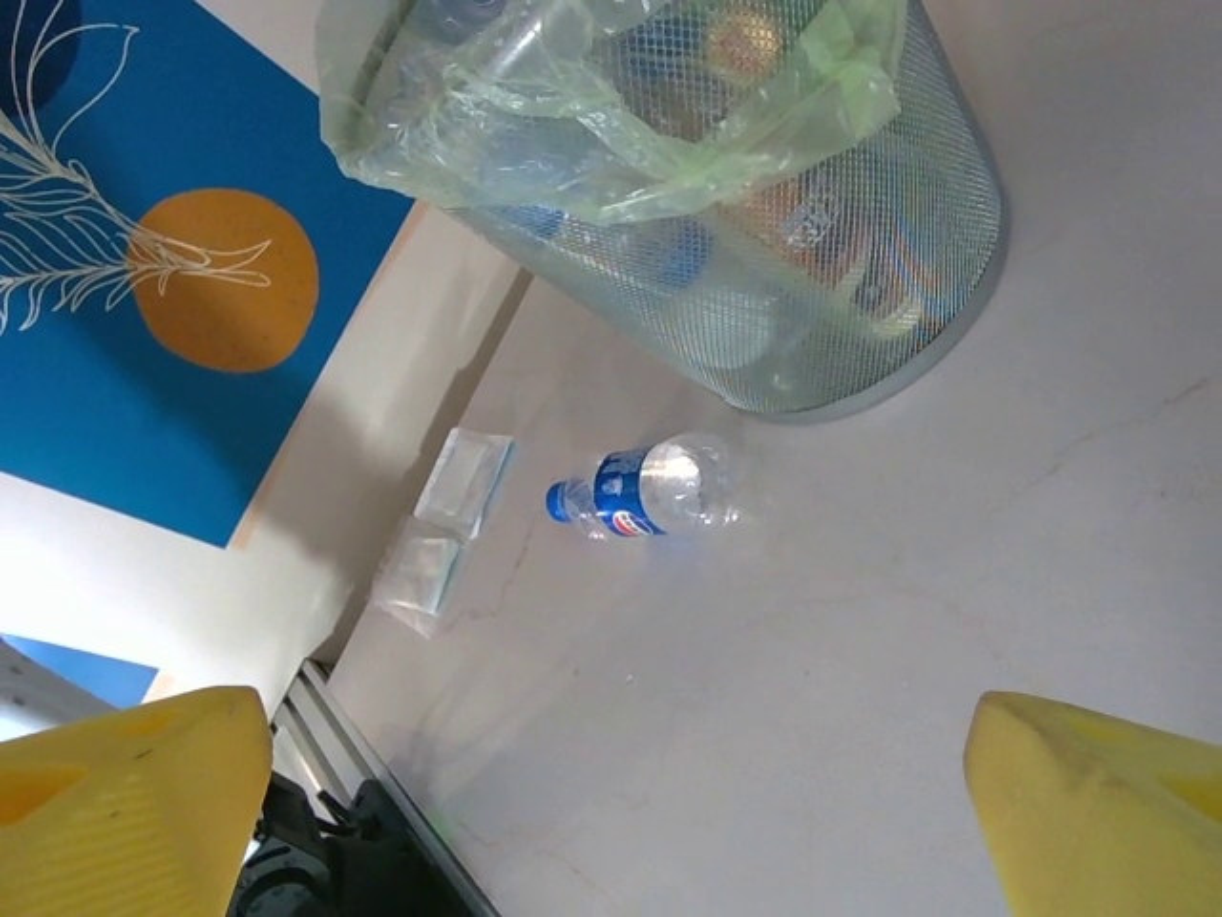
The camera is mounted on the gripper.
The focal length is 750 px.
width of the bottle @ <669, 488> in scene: 0.05 meters.
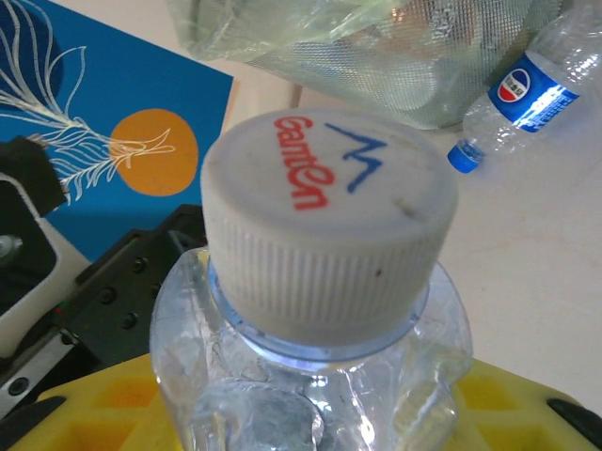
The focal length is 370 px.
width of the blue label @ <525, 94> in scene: 0.05 meters.
